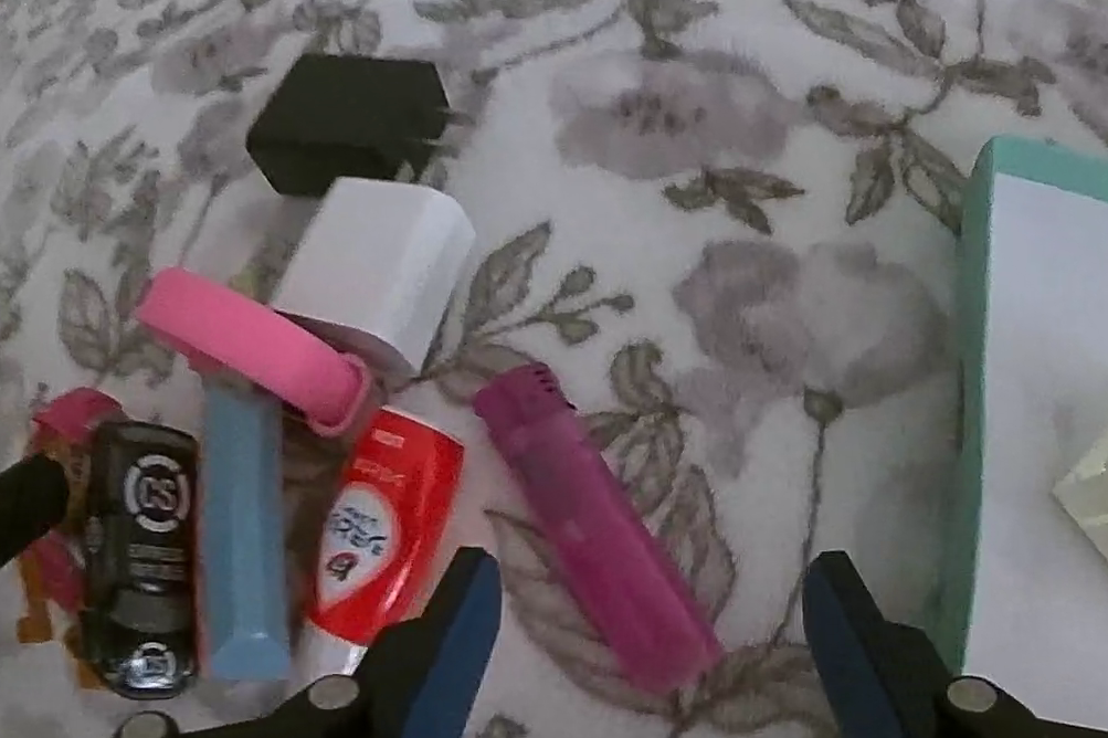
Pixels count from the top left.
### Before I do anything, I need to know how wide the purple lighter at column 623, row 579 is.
The span of the purple lighter at column 623, row 579 from edge to edge is 2.0 centimeters.

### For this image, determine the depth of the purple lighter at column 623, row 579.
Looking through the camera, the purple lighter at column 623, row 579 is about 13.8 centimeters away.

